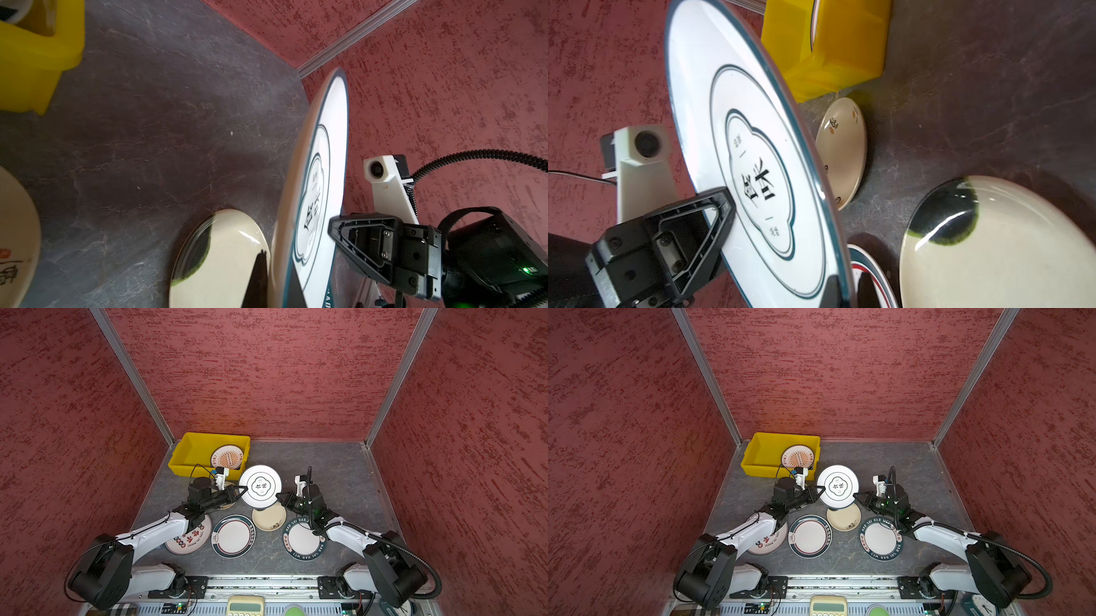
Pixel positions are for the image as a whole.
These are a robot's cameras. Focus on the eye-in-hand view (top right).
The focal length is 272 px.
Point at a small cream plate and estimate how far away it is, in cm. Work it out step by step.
Position in the image: (843, 149)
Endpoints: (841, 97), (841, 209)
Span in the image = 209 − 97 = 112 px
Real span ≈ 14.8 cm
Depth = focal length × real span / span in the image = 272 × 14.8 / 112 = 35.9 cm
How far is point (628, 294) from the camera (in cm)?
18.5
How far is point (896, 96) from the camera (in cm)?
31.3
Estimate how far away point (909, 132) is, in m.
0.29
